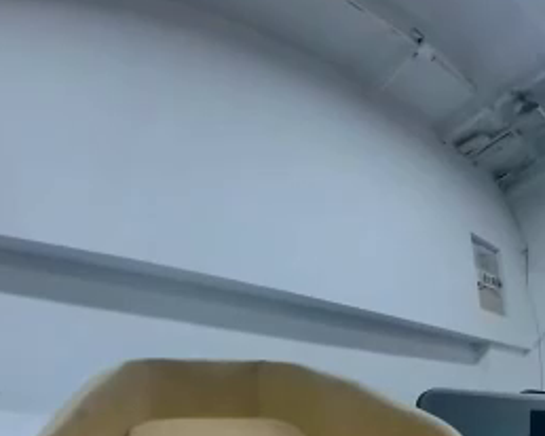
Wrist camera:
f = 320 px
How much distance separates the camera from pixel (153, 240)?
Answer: 1.07 meters
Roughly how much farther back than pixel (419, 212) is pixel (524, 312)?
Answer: 0.30 meters
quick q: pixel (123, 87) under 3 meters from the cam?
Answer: Yes
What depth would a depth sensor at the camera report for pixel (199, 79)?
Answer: 1.52 meters
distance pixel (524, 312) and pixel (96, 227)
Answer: 2.98 meters
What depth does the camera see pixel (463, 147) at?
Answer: 2.51 meters
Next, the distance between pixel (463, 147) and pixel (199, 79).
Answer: 2.12 meters
